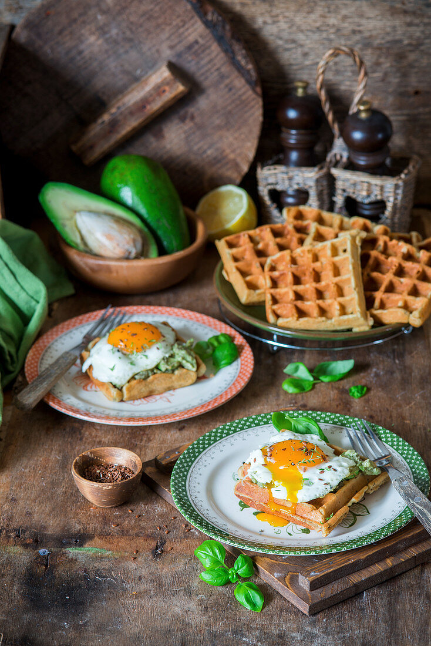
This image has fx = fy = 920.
### How much distance separates the camera from the wooden bowl at <138, 266>?
37.5 in

### Depth difference? the wicker caddy at <338, 170> vs. the orange patterned plate at <151, 406>.
8.3 in

### Give me the range from the camera to the pepper grinder at <298, 135>.
40.9 in

### how much farther is the halved avocado at <85, 201> compared to the waffle at <311, 509>
12.0 in

